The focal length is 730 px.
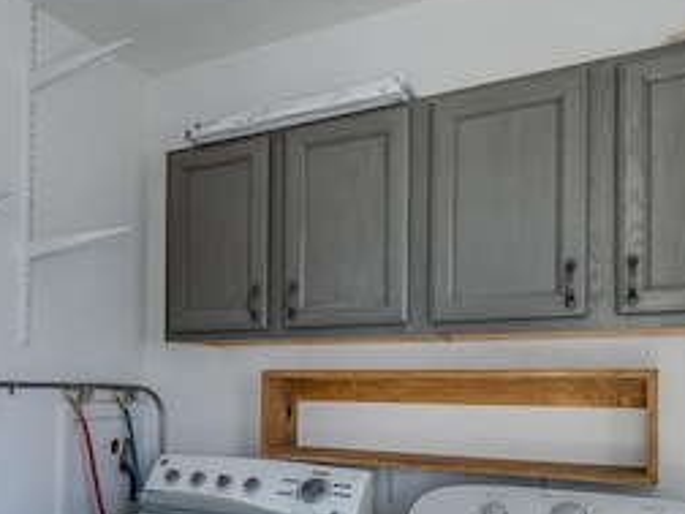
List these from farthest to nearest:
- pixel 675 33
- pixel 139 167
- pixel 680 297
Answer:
1. pixel 139 167
2. pixel 675 33
3. pixel 680 297

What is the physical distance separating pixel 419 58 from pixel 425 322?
88 cm

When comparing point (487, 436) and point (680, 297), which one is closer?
point (680, 297)

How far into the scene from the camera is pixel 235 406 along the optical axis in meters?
2.52

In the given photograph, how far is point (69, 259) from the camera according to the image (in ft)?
7.63

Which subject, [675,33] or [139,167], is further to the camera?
[139,167]

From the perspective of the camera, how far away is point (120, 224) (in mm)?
2637

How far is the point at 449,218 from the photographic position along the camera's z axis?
2098mm

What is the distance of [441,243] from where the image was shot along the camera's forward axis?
209 centimetres

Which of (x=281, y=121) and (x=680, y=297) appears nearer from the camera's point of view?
(x=680, y=297)

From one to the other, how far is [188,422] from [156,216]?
0.81 metres

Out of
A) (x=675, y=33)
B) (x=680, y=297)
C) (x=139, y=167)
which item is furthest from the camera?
(x=139, y=167)

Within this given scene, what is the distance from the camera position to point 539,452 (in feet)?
7.19

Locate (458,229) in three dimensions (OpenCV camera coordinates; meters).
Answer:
(0.27, -0.06, 2.09)

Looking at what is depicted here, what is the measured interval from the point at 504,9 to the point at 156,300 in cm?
145

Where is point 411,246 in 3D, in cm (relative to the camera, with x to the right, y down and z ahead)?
(16, -2, 213)

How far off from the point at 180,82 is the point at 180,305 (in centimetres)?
94

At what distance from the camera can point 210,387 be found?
2.57m

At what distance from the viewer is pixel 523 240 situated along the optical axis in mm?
2029

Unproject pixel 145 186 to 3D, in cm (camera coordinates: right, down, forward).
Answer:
(-77, -27, 280)

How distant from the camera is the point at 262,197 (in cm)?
230

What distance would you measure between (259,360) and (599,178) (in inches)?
45.2

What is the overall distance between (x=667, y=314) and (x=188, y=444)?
153cm
